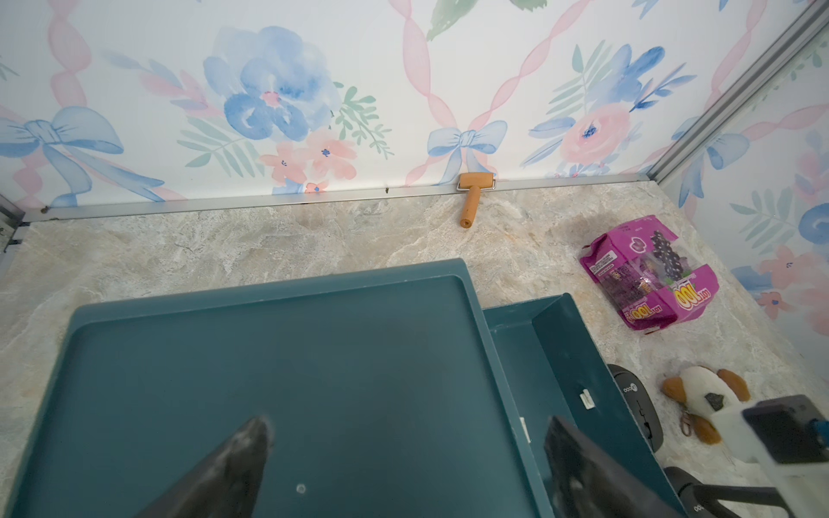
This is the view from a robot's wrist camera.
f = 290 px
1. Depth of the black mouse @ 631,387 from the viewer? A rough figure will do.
Looks like 14 inches.
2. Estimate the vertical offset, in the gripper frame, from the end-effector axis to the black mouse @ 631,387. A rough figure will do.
The gripper should go 8 inches down.
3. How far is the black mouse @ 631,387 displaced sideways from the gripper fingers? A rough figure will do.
Roughly 11 inches right.
